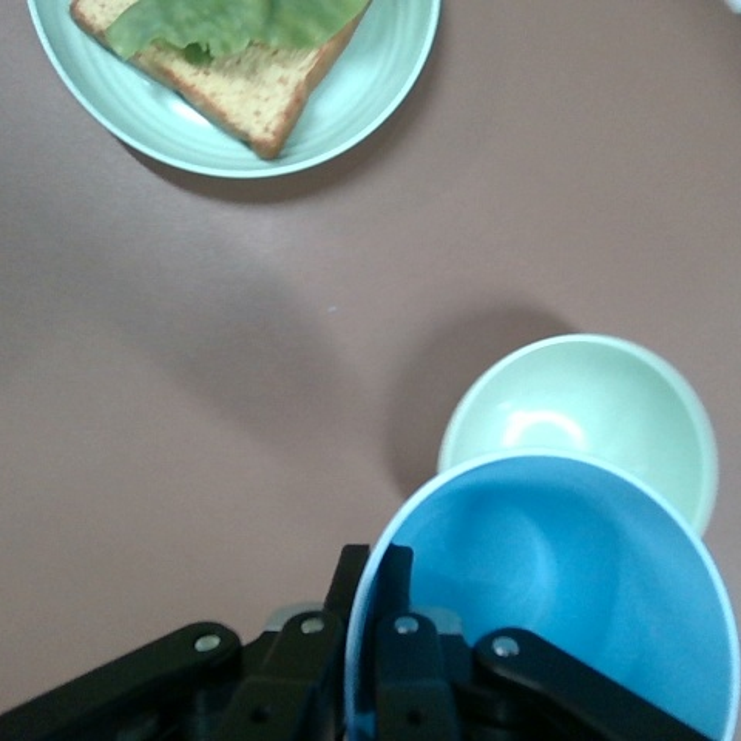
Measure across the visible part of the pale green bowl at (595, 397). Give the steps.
Real size ~ 12.4 cm
Edges: (469, 390), (715, 449)
Apparent size = sqrt((715 - 469)**2 + (449 - 390)**2) = 253 px
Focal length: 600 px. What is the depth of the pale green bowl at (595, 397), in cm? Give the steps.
Depth = focal length * real size / apparent size = 600 * 12.4 / 253 = 29.4 cm
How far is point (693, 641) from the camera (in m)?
0.142
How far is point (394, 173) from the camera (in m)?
0.325
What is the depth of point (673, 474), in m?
0.300
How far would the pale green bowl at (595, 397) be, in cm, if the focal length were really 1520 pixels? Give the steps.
Depth = focal length * real size / apparent size = 1520 * 12.4 / 253 = 74.5 cm
